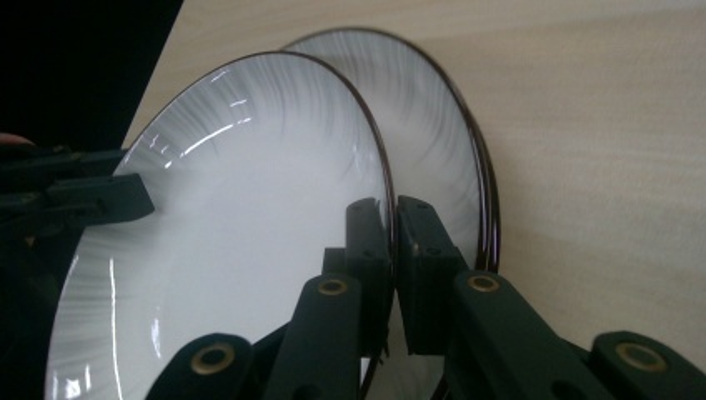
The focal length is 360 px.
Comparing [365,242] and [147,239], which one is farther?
[147,239]

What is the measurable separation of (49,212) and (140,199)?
0.040 metres

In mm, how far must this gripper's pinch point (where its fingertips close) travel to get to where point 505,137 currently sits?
64

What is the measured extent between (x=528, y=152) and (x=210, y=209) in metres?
0.158

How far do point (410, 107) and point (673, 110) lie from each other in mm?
79

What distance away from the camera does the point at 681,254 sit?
98 mm

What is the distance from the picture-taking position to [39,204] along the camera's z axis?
0.172 metres

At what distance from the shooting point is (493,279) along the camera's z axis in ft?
0.230

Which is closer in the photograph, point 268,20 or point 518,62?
point 518,62

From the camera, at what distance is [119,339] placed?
0.188m

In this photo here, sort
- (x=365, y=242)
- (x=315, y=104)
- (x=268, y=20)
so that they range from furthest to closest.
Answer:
(x=268, y=20)
(x=315, y=104)
(x=365, y=242)

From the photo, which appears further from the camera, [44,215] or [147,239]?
[147,239]

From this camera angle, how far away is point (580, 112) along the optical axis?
0.407 ft

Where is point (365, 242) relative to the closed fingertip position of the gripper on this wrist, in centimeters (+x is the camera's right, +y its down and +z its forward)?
(-0.6, 0.3, -3.2)

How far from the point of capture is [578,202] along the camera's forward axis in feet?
0.383

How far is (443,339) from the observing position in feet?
0.243

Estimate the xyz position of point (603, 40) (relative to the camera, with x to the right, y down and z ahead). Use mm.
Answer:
(88, -56, 126)

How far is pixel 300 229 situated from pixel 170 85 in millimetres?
292

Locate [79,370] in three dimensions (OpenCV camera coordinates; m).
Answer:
(-0.133, 0.083, 0.175)

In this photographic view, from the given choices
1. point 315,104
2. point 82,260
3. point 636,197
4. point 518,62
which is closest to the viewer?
point 636,197

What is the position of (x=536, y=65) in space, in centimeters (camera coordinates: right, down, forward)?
(7.1, -5.2, 13.8)

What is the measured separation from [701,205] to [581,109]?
1.76 inches

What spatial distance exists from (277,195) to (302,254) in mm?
34

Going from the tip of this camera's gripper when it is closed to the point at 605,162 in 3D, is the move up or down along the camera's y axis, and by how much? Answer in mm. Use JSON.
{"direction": "up", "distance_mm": 19}

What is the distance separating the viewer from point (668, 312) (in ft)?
0.317

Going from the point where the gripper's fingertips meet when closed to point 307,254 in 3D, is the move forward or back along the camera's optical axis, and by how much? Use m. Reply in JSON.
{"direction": "forward", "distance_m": 0.049}

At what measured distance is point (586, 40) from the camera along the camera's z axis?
129 mm
